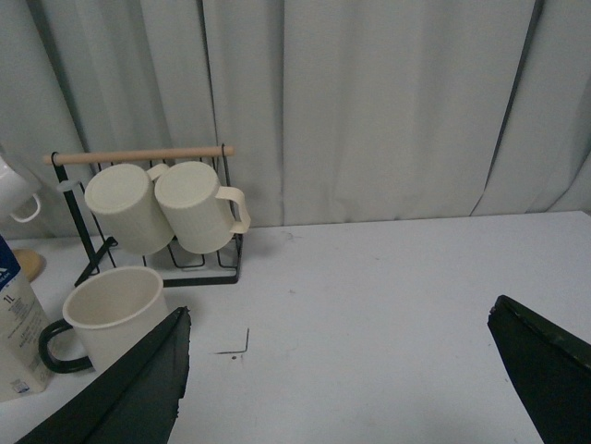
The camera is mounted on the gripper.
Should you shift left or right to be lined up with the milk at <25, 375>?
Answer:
left
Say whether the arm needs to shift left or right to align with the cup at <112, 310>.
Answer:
left
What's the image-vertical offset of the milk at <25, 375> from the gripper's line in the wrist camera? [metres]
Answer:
down 0.242 m
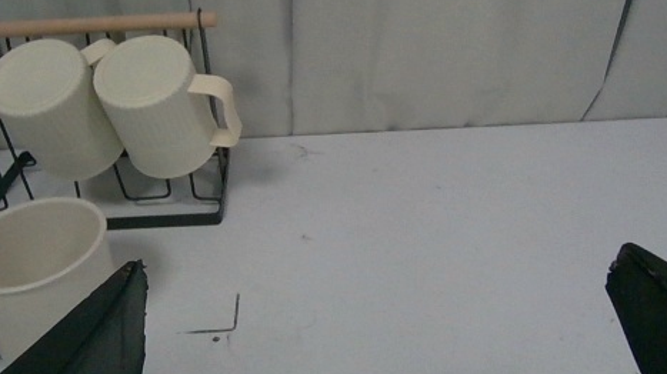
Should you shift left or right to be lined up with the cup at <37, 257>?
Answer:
left
